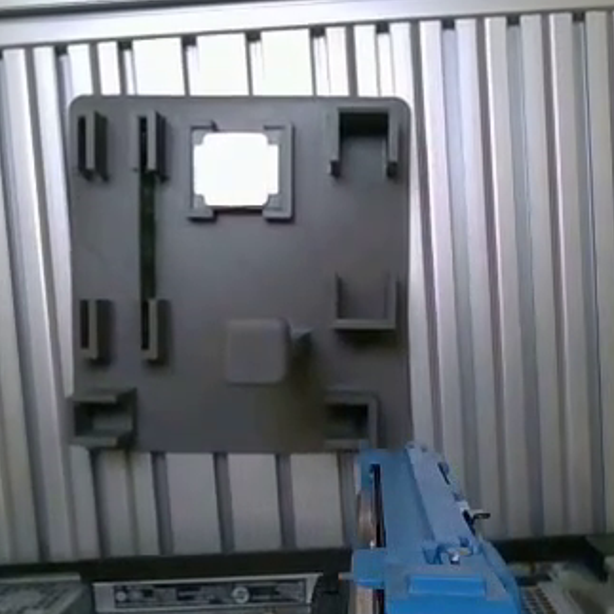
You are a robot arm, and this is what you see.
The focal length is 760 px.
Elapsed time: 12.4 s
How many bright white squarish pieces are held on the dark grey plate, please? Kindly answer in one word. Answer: One
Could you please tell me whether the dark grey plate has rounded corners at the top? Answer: Yes, it does.
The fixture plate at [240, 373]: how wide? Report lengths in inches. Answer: 8.0
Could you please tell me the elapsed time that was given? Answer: The elapsed time given was 12.4 s.
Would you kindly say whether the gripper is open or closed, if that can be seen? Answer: It isn't clear from this view.
